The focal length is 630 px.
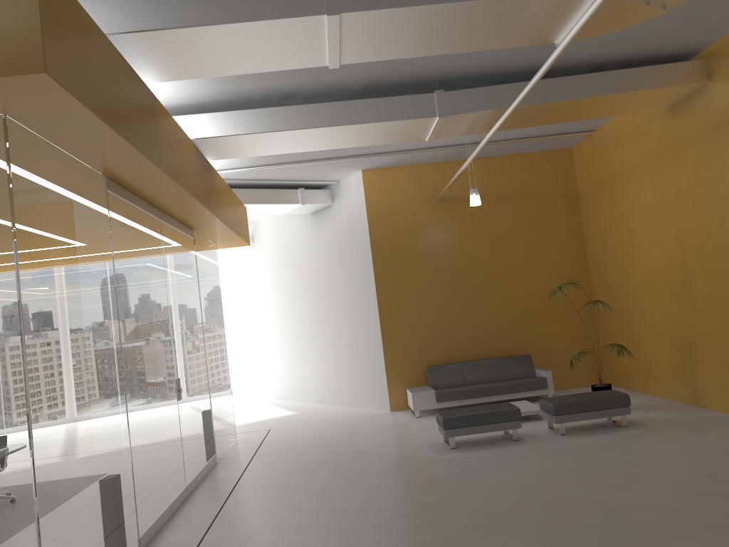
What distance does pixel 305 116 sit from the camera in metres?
7.39

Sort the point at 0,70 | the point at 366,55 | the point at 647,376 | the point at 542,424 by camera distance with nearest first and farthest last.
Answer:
the point at 0,70 → the point at 366,55 → the point at 542,424 → the point at 647,376

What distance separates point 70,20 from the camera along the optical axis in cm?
385

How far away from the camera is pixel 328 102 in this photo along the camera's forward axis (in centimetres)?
742

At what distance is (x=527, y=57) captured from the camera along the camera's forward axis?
7.24 meters

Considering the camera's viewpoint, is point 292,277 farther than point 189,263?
Yes

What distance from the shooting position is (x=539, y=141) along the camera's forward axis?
11245 mm

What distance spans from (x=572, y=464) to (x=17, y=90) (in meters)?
5.94

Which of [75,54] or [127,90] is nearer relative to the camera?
[75,54]

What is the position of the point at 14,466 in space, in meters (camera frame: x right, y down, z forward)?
(-2.08, 1.15, 3.76)

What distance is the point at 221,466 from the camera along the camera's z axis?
850 centimetres

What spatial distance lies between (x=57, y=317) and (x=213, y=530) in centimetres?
261

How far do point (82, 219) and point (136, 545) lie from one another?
2.75m

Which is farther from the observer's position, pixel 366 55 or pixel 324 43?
pixel 366 55

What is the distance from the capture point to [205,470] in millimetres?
8085

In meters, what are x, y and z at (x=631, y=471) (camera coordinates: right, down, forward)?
(2.57, 1.90, 6.08)

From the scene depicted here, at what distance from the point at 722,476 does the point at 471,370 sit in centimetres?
576

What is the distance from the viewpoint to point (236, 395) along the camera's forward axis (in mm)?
17755

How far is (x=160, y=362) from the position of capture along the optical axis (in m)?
6.68

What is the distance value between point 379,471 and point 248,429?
486cm

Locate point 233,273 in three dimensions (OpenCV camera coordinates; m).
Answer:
(-3.67, 0.01, 17.64)

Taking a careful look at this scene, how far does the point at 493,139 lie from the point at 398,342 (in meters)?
3.96

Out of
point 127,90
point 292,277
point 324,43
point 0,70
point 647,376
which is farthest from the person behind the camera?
point 292,277
